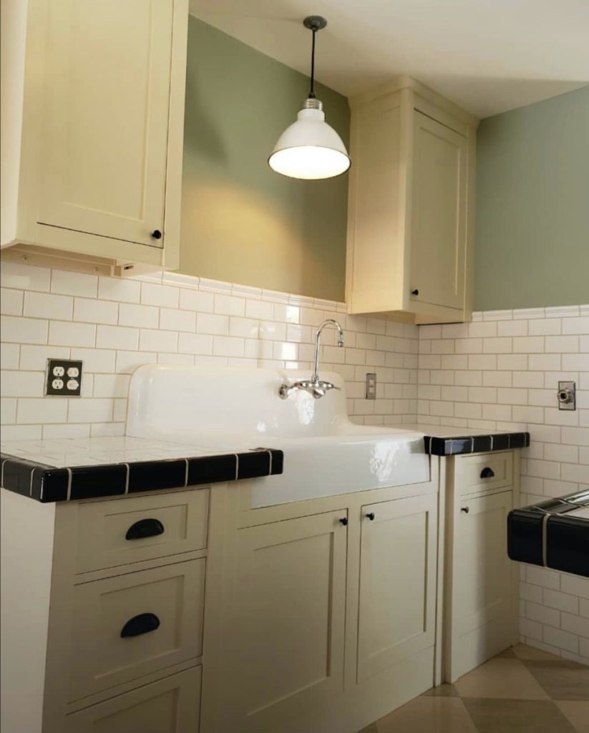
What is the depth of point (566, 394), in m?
2.773
